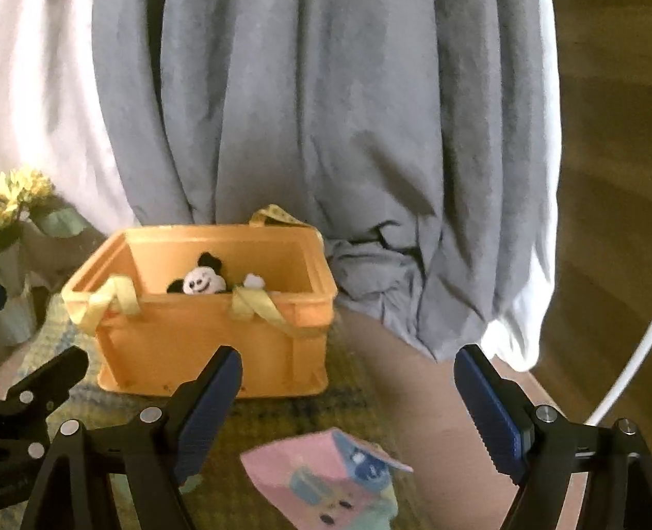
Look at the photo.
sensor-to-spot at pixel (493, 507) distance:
9 inches
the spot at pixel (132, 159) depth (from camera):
15 inches
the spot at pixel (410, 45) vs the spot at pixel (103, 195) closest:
The spot at pixel (410, 45)
